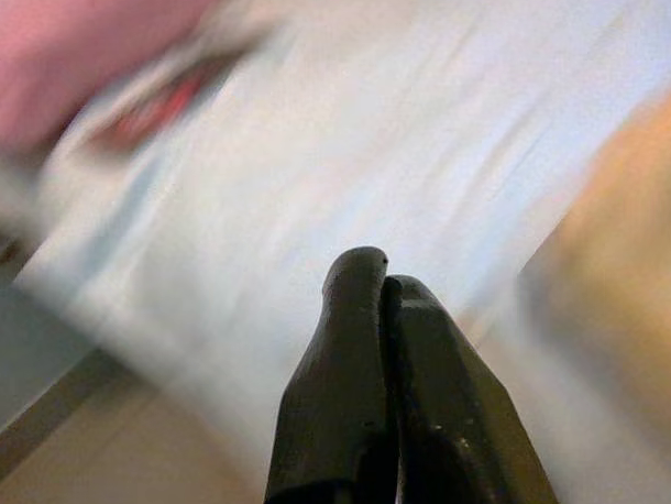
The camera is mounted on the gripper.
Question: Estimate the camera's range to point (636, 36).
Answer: Around 0.183 metres

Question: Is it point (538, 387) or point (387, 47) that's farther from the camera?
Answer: Point (387, 47)

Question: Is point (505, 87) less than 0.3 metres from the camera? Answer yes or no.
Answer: Yes

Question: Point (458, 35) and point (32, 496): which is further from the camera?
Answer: Point (32, 496)

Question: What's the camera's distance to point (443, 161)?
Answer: Around 0.187 metres

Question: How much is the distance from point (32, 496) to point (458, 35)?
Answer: Around 1.192 metres

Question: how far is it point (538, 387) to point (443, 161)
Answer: Around 0.101 metres

